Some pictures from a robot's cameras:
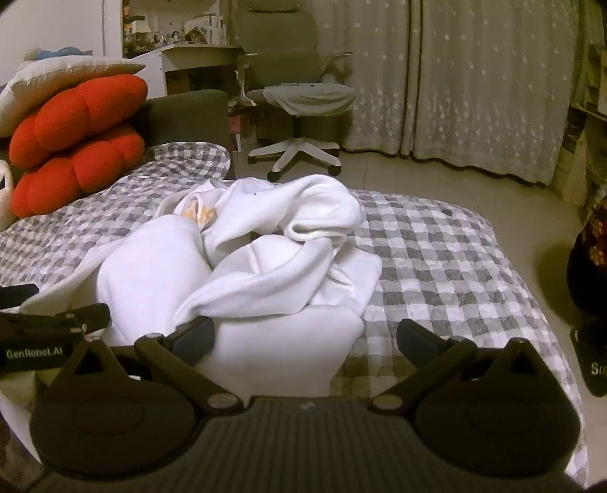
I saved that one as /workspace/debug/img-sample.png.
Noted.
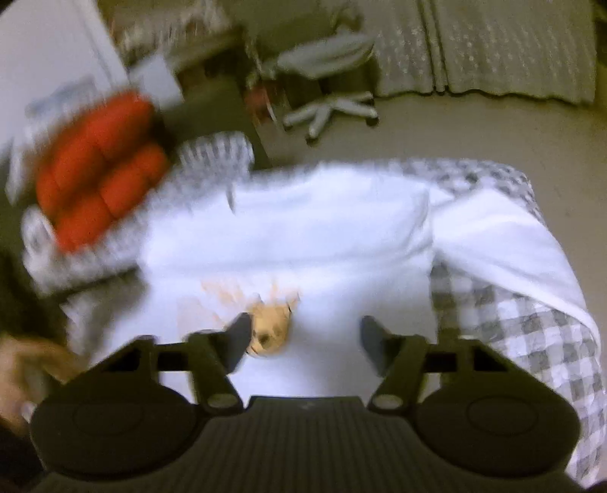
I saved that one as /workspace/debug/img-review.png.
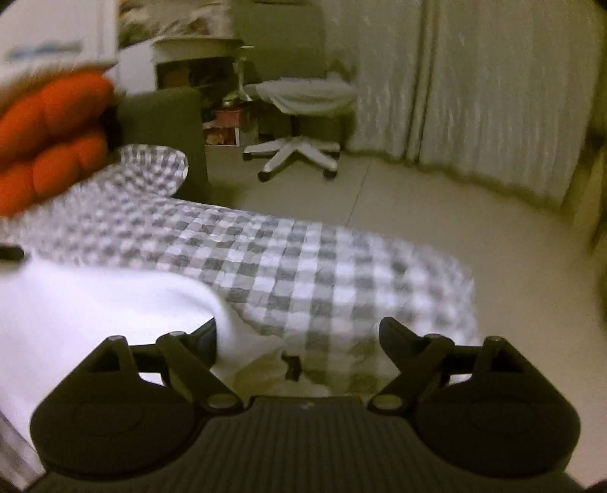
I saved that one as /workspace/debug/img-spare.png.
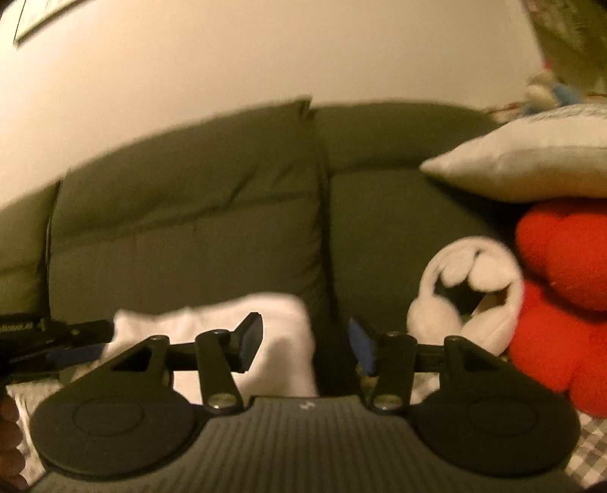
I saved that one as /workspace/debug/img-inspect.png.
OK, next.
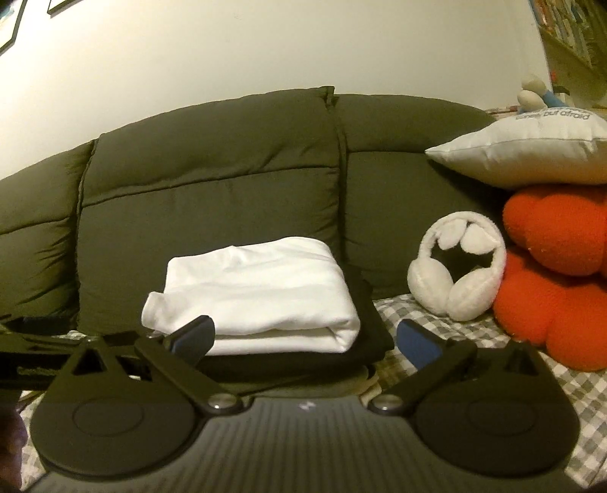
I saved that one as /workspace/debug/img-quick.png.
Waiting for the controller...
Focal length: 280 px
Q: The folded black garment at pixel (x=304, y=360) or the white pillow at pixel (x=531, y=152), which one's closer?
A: The folded black garment.
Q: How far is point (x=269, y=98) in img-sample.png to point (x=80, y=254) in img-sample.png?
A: 1.109 m.
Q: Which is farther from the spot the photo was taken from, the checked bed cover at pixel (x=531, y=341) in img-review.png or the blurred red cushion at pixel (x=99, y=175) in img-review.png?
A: The blurred red cushion.
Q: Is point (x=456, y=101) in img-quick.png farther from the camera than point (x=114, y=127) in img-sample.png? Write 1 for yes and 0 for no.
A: 1
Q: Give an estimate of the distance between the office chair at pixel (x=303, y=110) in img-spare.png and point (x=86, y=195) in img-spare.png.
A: 0.909 m.
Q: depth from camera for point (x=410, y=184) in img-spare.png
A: 1.344 m.
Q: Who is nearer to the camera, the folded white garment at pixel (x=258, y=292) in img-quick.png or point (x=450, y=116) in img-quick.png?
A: The folded white garment at pixel (x=258, y=292) in img-quick.png.
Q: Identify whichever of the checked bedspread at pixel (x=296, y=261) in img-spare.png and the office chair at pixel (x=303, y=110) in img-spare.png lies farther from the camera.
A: The office chair.
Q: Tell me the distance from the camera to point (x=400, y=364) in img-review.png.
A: 0.073 m.
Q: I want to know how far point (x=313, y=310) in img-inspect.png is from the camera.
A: 0.392 m.
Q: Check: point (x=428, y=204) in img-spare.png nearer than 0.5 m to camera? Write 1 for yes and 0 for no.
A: 0
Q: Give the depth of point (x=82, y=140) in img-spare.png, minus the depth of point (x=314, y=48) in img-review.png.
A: -0.628 m.
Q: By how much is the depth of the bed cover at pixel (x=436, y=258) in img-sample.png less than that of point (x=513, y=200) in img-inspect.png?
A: 0.062 m.
